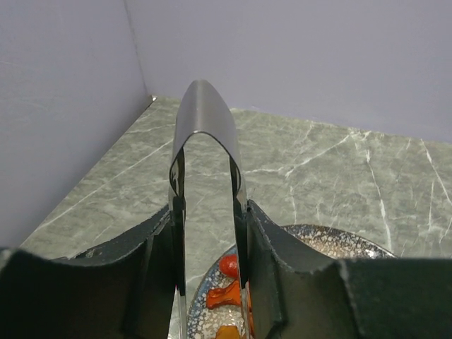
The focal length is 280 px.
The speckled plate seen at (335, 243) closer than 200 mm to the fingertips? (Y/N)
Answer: N
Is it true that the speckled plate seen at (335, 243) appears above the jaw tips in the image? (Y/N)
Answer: N
